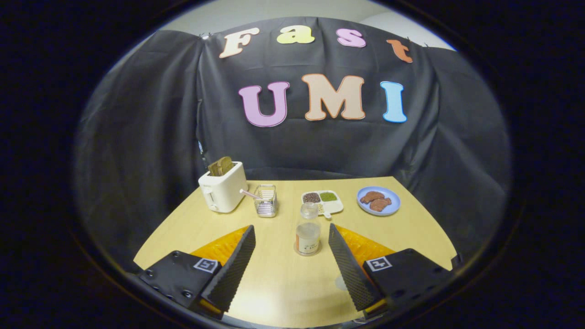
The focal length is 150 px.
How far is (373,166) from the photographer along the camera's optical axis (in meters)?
0.856

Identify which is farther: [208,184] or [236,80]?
[236,80]

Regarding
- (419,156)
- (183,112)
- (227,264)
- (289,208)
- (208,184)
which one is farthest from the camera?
(419,156)

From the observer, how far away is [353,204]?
0.557 m

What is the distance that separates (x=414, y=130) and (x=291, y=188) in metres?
0.903

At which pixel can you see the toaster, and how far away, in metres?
(222, 192), 0.475 metres

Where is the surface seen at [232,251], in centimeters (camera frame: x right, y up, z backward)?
(-4.7, -6.8, -8.8)

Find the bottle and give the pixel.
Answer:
[307, 236]

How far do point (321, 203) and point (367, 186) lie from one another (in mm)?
283

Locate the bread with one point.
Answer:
[220,167]

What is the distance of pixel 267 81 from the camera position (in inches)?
26.82

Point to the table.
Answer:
(283, 283)

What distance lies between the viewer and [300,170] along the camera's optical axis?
89.6cm

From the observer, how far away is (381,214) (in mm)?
465

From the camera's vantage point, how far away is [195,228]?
41.5 cm

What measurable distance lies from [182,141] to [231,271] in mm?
966

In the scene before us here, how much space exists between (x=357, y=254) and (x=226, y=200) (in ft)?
1.671

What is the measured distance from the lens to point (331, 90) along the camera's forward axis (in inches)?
27.20

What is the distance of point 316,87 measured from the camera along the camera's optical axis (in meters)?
0.687

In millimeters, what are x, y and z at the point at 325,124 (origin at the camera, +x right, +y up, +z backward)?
(159, 289, -778)

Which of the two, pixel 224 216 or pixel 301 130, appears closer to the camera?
pixel 224 216
